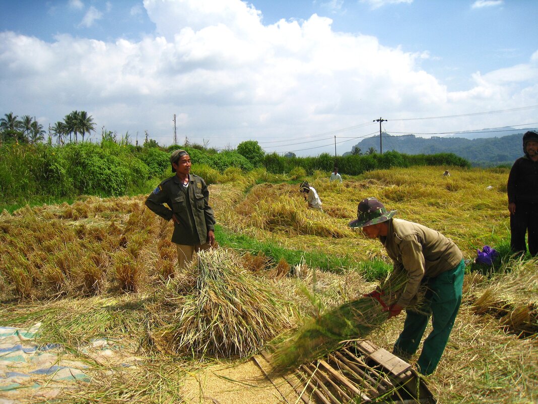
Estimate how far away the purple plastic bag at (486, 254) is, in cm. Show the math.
Endpoints: (476, 250), (498, 256)
Actual span ≈ 29.2 cm
Span in the image = √((498 − 476)² + (256 − 250)²) = 23 px
Focal length ≈ 350 px
Depth = focal length × actual span ÷ span in the image = 350 × 29.2 ÷ 23 = 444.3 cm
